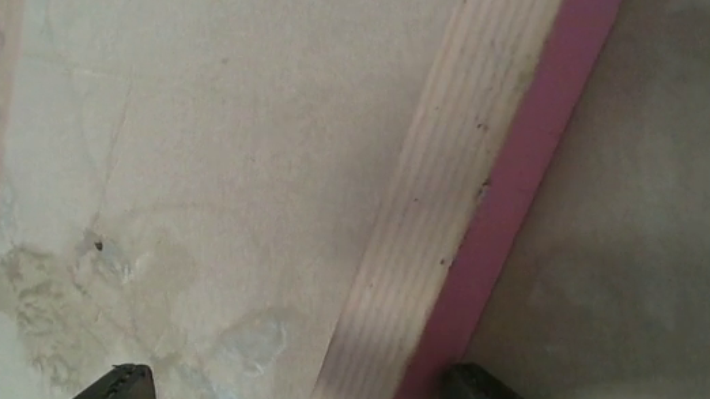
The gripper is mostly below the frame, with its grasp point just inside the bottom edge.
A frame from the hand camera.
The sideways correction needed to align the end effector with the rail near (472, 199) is 2.6 cm right.
